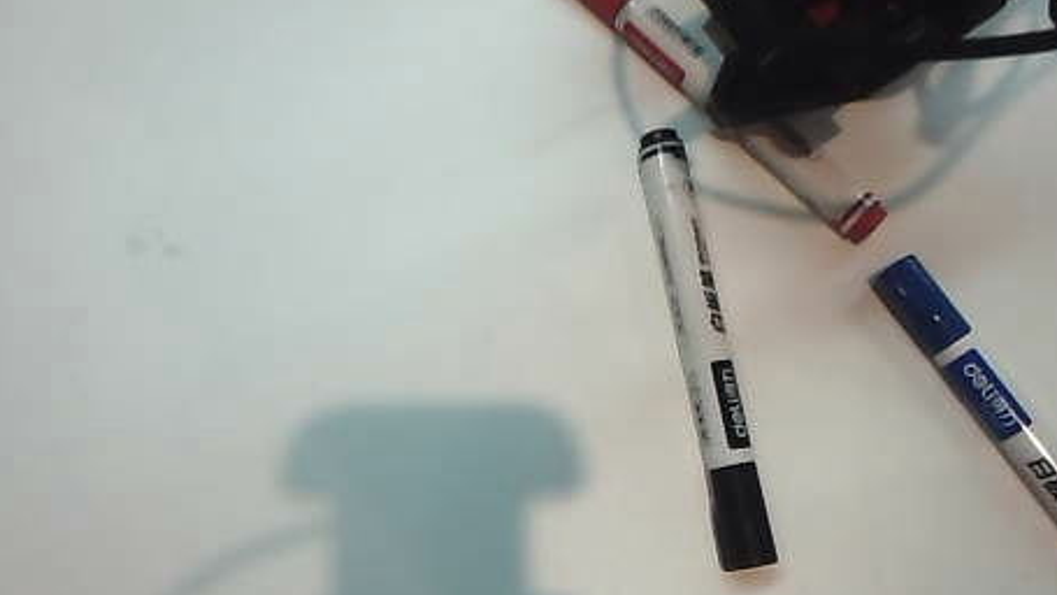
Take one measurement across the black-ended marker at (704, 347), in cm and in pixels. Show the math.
Actual size ≈ 14.2 cm
Endpoints: (660, 131), (750, 568)
Size in the image = √((750 − 660)² + (568 − 131)²) = 446 px
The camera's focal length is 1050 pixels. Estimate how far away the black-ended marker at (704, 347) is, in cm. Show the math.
Distance from the camera = focal length × actual size / size in the image = 1050 × 14.2 / 446 = 33.4 cm
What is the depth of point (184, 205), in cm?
35.8
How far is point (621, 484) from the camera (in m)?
0.33
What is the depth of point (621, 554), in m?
0.33
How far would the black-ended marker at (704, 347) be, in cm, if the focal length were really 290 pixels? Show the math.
Distance from the camera = focal length × actual size / size in the image = 290 × 14.2 / 446 = 9.2 cm
